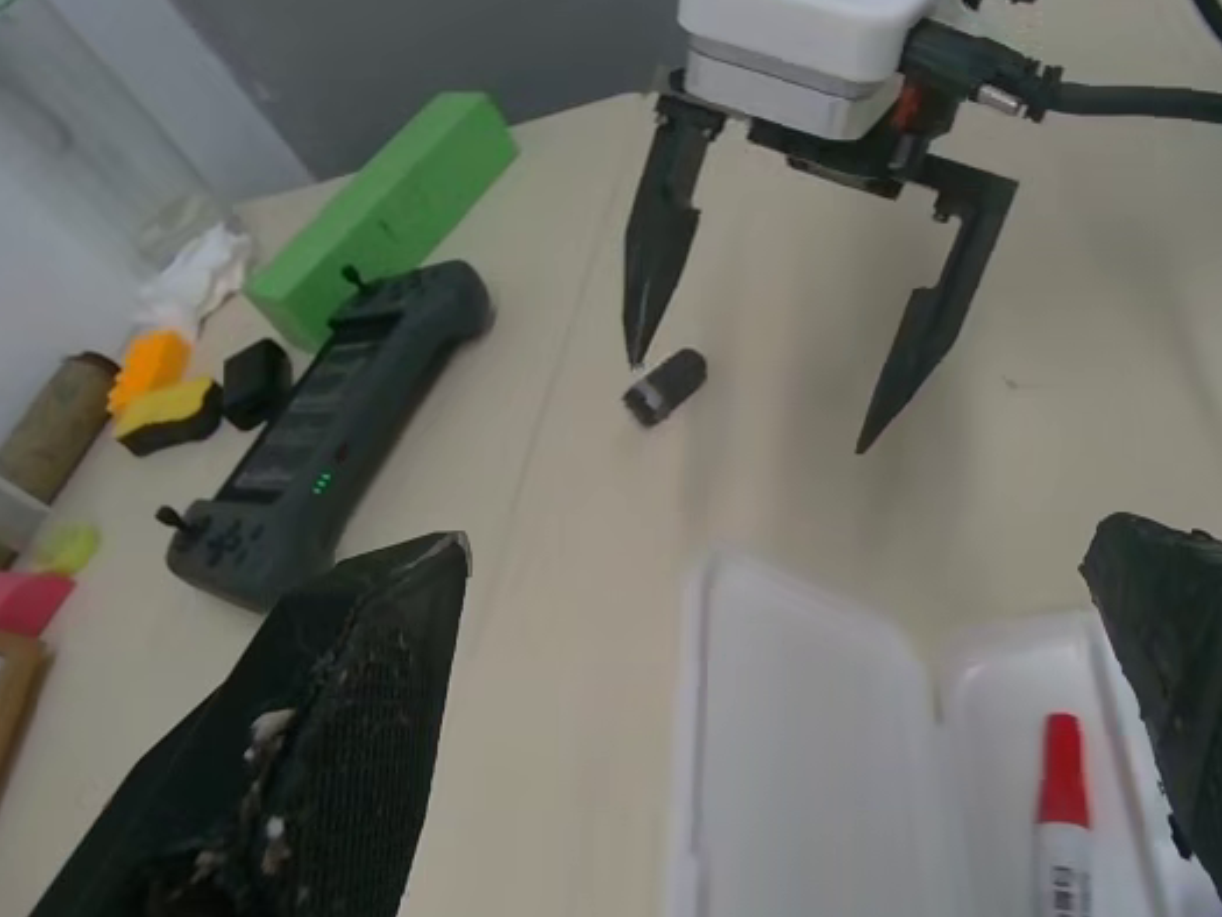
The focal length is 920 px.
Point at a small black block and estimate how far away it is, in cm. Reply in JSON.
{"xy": [664, 389], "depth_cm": 40.9}
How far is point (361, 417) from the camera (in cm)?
46.5
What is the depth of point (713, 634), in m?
0.236
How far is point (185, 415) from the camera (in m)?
0.578
